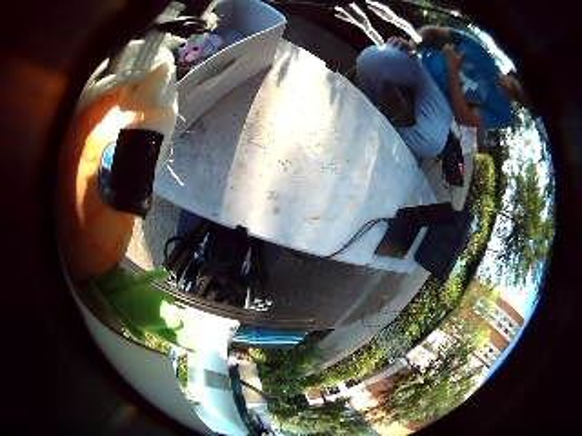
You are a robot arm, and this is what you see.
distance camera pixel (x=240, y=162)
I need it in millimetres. 328
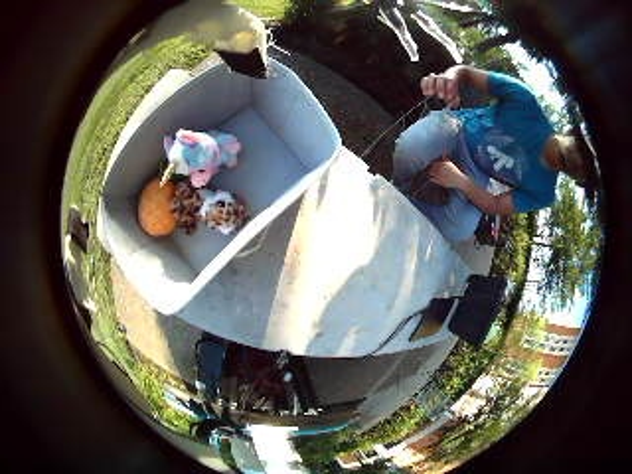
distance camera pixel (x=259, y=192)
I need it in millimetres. 281
